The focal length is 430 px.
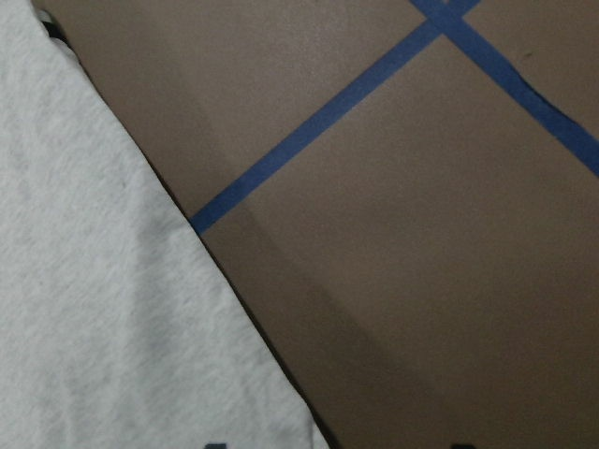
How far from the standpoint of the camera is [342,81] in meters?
0.201

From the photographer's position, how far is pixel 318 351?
0.179 meters

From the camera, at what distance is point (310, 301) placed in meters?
0.184

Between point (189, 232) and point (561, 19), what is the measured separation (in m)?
0.183

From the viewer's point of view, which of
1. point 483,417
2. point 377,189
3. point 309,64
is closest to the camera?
point 483,417

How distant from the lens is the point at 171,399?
191 mm

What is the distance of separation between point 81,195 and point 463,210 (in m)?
0.183

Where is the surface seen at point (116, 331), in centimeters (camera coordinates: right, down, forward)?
(-8.6, 5.1, 20.3)

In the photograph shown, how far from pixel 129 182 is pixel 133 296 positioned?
55 millimetres

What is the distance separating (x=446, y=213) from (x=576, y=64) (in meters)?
0.080

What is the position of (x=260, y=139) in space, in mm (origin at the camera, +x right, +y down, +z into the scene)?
(-19, -40, 206)

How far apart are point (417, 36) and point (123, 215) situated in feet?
0.529

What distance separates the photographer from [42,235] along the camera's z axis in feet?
0.737

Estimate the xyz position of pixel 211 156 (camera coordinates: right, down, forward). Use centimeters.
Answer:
(-4.3, -3.2, 21.1)

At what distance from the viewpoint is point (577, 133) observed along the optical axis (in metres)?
0.170

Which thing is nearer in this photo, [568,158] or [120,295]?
[568,158]

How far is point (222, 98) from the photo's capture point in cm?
21.6

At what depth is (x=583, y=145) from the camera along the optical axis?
0.168 meters

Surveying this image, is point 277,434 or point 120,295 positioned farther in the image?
point 120,295

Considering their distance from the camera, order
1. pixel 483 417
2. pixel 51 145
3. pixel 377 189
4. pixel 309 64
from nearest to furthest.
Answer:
pixel 483 417, pixel 377 189, pixel 309 64, pixel 51 145

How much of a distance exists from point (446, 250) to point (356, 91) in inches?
3.23

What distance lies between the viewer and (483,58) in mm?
185

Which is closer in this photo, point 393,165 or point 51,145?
point 393,165
